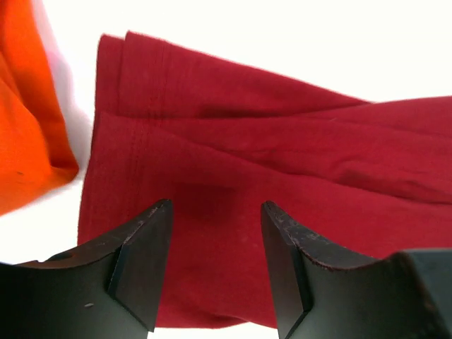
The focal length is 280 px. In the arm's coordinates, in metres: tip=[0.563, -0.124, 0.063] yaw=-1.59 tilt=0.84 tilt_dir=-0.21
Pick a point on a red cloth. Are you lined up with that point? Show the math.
Red cloth: pixel (215, 135)
Going straight down, the gripper lands at: (211, 197)
Offset right in the image: about 0.002 m
Offset up in the image: about 0.038 m
Image right, in the arm's axes = (cos(yaw), sin(yaw)) = (cos(-1.59), sin(-1.59)) = (-0.019, -1.000)
Image up, in the arm's axes = (-sin(yaw), cos(yaw)) = (1.000, -0.019)
Move = offset right * image right + offset up * image up = 0.002 * (-0.019, -1.000) + 0.038 * (1.000, -0.019) = (0.038, -0.003) m
Target = tip + move = (0.563, -0.124) + (0.038, -0.003) = (0.601, -0.127) m
Distance to move = sqrt(0.038^2 + (-0.003)^2) = 0.038 m
Lined up (within 0.02 m)? 0.038 >= 0.02, so no
